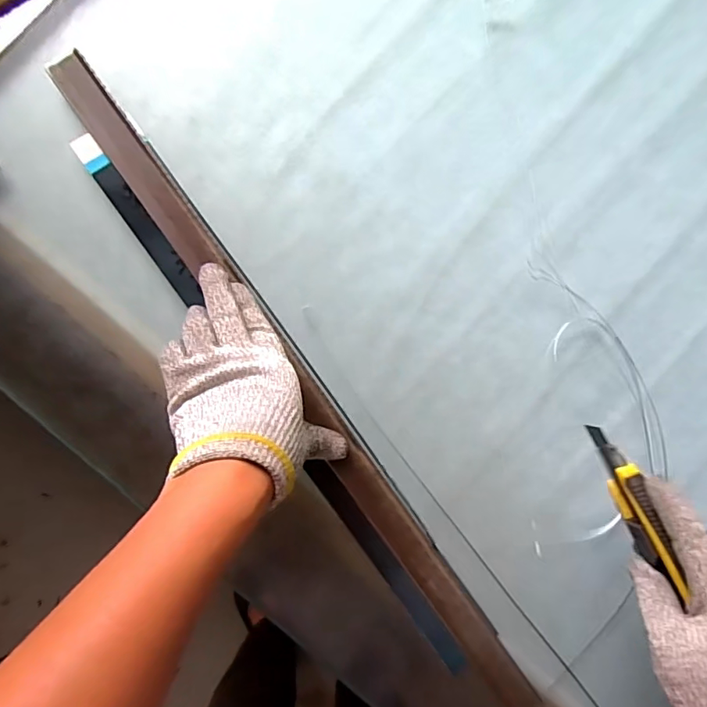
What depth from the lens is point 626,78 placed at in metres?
0.459

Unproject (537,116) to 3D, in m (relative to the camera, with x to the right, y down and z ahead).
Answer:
(0.146, -0.182, 0.441)

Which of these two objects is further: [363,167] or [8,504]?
[8,504]

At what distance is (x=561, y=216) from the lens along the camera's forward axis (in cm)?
43.3

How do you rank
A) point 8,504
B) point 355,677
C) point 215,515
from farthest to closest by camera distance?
point 8,504
point 355,677
point 215,515

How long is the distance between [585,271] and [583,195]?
2.48 inches

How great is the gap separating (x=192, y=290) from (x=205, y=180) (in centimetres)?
8.1

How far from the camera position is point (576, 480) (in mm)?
402

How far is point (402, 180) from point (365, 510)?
25.7cm

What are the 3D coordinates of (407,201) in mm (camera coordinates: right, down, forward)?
(43, -114, 427)

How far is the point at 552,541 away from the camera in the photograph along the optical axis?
390 mm

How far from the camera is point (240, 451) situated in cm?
27.0

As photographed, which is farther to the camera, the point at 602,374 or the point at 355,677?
the point at 355,677

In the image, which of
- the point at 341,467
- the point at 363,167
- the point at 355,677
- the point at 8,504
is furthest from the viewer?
the point at 8,504

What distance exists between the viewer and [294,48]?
17.17 inches

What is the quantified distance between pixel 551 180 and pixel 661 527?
276mm

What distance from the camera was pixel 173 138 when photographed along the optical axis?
0.407 m

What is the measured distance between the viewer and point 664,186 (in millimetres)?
452

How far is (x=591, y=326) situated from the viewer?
0.417 metres

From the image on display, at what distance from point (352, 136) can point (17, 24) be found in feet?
0.807

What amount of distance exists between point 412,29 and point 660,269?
274mm

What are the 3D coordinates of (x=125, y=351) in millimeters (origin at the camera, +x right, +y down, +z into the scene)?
(-167, 2, 389)

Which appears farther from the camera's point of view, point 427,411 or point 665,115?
point 665,115
